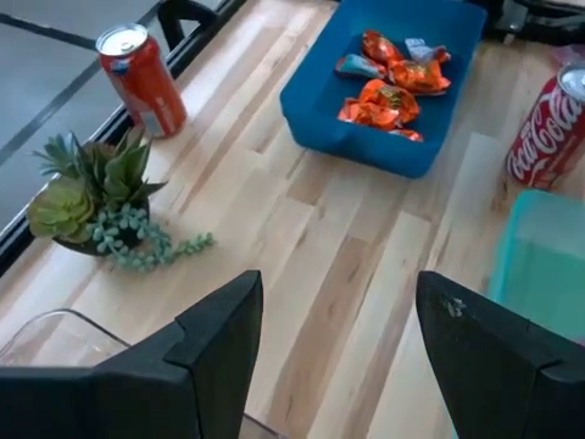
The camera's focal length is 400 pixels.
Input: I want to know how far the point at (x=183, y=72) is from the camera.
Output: Looks like 0.584 m.
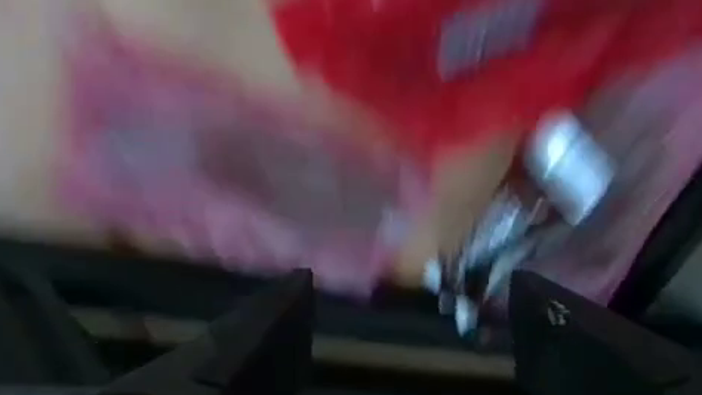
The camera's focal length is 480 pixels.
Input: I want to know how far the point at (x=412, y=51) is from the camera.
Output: Looks like 0.137 m.
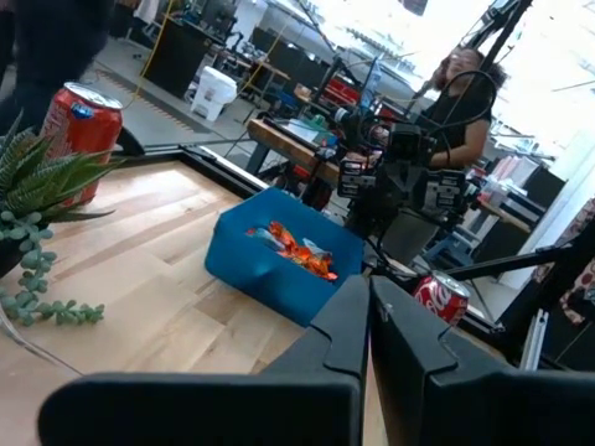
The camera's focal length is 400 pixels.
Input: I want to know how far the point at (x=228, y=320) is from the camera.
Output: Looks like 0.423 m.
